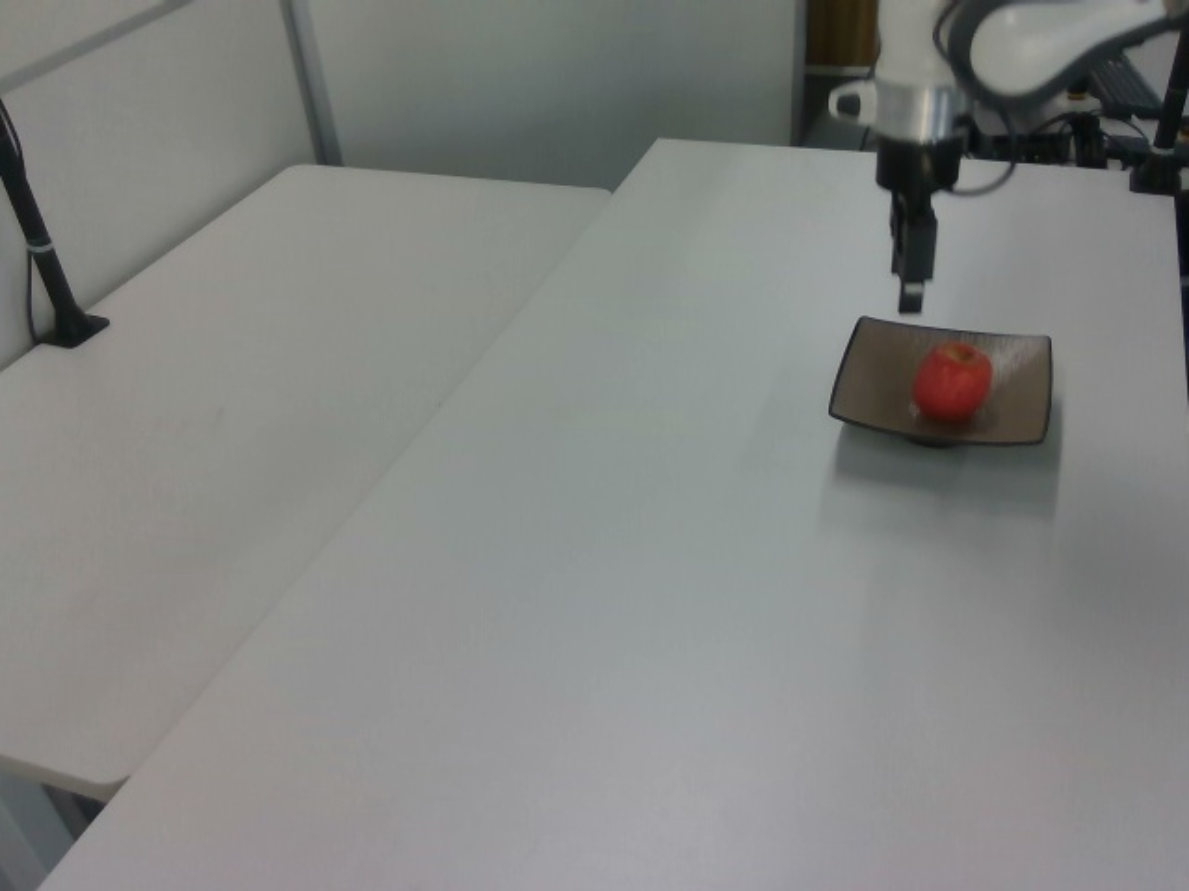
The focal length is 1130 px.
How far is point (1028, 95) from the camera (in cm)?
86.8
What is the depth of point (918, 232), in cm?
102.3
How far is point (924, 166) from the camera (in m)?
1.019
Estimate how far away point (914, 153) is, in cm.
101.5
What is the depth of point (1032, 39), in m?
0.840
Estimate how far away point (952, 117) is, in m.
0.991
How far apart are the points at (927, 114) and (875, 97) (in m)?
0.054
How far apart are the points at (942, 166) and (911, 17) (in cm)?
13.8
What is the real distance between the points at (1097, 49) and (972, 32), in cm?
9.0
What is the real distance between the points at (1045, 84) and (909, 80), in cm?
14.4
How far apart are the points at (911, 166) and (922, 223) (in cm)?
5.3
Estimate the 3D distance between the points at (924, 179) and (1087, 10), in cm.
22.3
